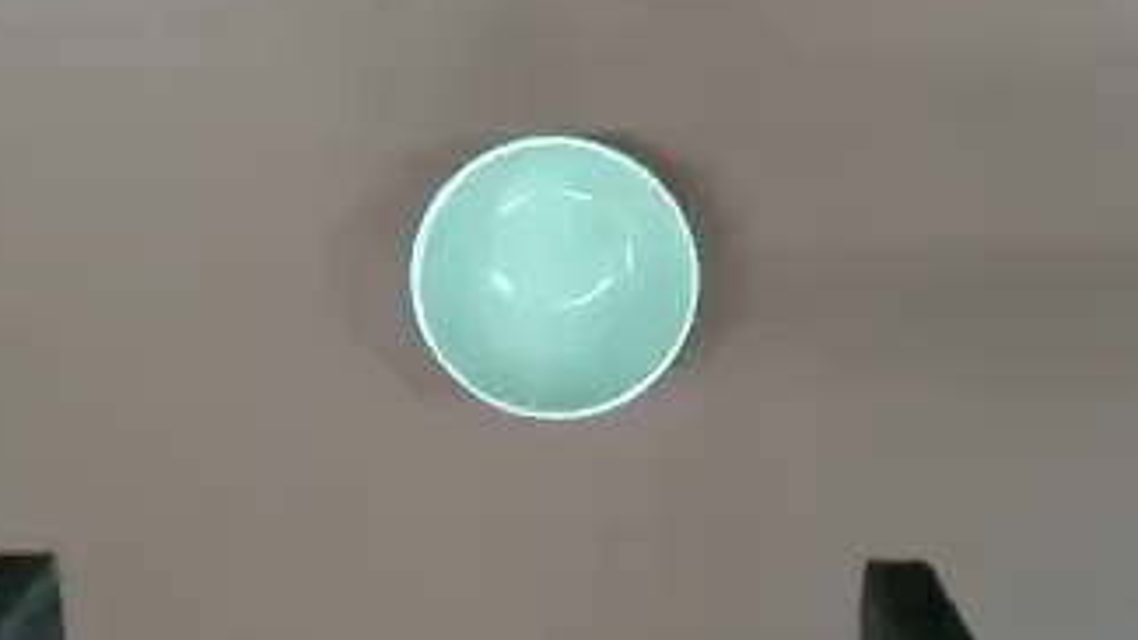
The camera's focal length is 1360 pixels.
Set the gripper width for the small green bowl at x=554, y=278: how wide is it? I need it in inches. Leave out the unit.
4.9
